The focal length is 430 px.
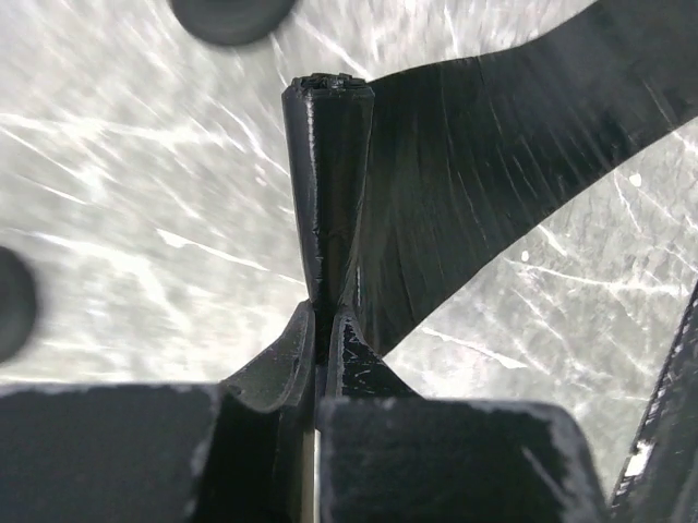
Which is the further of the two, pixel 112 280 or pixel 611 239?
pixel 112 280

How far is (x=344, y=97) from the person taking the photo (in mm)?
106

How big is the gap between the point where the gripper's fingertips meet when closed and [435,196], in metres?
0.228

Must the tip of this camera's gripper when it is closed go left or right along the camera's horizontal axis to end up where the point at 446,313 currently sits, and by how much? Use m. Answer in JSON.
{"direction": "right", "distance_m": 0.087}

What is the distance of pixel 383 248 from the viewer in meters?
0.349

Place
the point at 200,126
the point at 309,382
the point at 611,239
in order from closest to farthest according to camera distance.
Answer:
the point at 309,382 → the point at 611,239 → the point at 200,126

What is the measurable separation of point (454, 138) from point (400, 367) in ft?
0.637

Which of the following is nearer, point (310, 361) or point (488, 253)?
point (310, 361)

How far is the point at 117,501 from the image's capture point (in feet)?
0.095

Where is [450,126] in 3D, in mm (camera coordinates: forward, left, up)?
(350, -85, 113)

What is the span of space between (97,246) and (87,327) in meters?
0.072

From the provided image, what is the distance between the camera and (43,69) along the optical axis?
37.8cm

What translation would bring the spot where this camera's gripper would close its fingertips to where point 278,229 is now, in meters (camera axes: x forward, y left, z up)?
(0.213, 0.052, 0.047)

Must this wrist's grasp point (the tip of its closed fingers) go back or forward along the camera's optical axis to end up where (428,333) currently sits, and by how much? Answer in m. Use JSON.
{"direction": "forward", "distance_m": 0.204}

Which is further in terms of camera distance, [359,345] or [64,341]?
[64,341]

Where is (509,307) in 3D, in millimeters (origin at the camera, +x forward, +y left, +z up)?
(348, -133, -36)

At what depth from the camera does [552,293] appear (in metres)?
0.346

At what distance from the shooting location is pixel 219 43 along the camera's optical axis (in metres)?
0.357

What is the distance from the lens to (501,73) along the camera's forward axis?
347mm

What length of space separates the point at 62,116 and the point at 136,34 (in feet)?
0.323

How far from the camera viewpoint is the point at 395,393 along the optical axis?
0.252ft

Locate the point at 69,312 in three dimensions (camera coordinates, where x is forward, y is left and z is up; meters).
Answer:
(0.377, 0.248, -0.043)

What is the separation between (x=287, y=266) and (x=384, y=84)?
0.563 ft

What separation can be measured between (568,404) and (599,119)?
233 mm

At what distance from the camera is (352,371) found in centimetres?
8.8

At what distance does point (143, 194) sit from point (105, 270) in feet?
0.248

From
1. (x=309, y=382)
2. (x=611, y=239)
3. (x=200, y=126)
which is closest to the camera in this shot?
(x=309, y=382)
